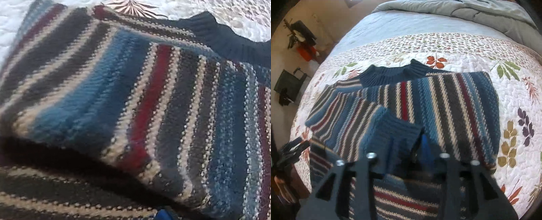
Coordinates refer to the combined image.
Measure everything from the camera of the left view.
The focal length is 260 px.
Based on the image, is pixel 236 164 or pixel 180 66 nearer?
pixel 236 164

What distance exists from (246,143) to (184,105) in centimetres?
6.6

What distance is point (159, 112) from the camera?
0.652 feet

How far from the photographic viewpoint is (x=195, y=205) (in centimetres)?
17.2

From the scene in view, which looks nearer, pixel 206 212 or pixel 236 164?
pixel 206 212

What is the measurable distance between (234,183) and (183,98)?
0.264 feet

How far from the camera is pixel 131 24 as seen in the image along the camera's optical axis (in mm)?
277

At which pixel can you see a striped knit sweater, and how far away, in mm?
(171,114), 202 mm

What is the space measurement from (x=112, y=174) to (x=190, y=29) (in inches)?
8.07

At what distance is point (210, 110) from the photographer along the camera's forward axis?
0.221 meters

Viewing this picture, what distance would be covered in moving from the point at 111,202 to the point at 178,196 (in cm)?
4.6

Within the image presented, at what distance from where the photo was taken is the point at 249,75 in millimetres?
267

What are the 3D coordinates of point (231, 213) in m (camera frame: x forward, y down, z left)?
(0.176, 0.073, -0.076)

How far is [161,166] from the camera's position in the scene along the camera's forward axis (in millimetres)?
170

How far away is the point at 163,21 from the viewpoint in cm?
29.7

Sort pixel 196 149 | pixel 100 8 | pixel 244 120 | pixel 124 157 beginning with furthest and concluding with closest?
pixel 100 8
pixel 244 120
pixel 196 149
pixel 124 157

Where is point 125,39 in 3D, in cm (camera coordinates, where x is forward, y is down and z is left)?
(24.4, -6.7, 0.8)

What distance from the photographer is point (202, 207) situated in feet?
0.564
